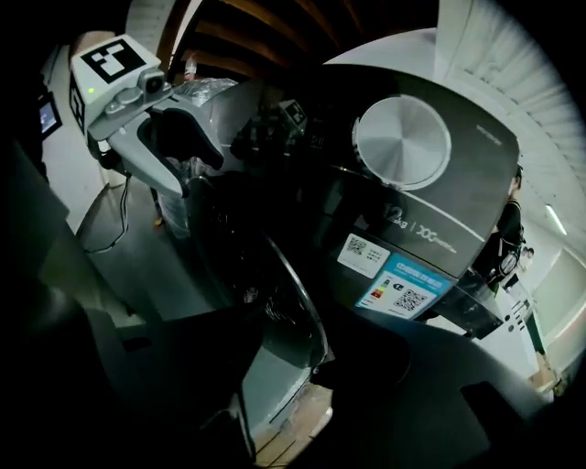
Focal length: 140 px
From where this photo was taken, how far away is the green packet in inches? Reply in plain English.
I can't answer that: there isn't a green packet in the photo.

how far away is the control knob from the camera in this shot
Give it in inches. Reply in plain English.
From where the picture was taken, the control knob is about 2.5 inches away.

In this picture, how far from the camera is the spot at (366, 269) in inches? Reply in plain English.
Looking through the camera, the spot at (366, 269) is about 4.8 inches away.

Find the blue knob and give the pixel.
I don't see a blue knob.

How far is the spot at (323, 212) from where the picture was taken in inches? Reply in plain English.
In this image, the depth of the spot at (323, 212) is roughly 5.0 inches.

